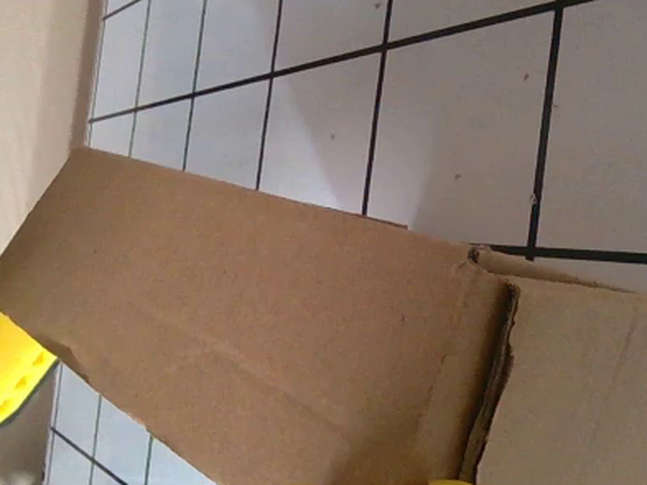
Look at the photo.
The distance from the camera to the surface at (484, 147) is 28.0 cm.
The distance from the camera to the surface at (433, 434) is 8.8 cm.
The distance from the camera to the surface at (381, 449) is 8.8 cm.
